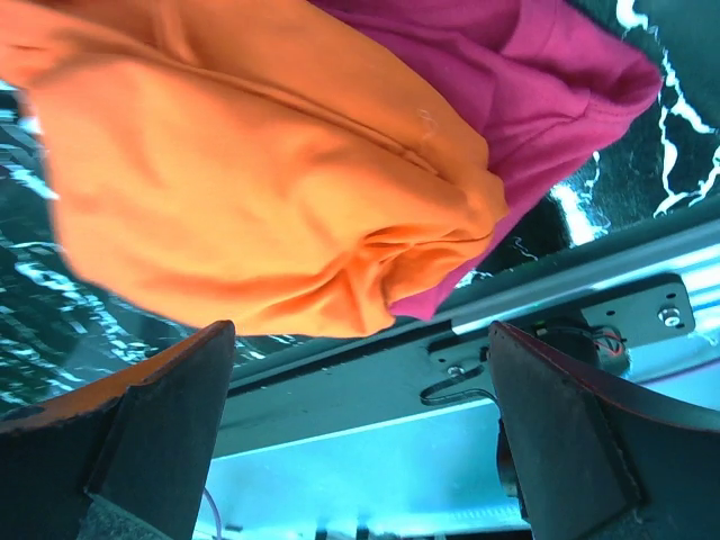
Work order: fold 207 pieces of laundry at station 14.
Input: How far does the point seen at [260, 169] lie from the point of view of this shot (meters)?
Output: 0.195m
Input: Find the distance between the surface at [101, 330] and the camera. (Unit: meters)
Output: 0.428m
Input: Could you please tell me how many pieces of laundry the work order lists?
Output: The work order lists 207 pieces of laundry.
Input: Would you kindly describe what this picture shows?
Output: Two dark gripper fingers reach toward bright pieces of crumpled fabric lying on a dark, white-veined surface, with a metal rail and some wiring nearby.
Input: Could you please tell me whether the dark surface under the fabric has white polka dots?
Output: No, it has white marble-like veins.
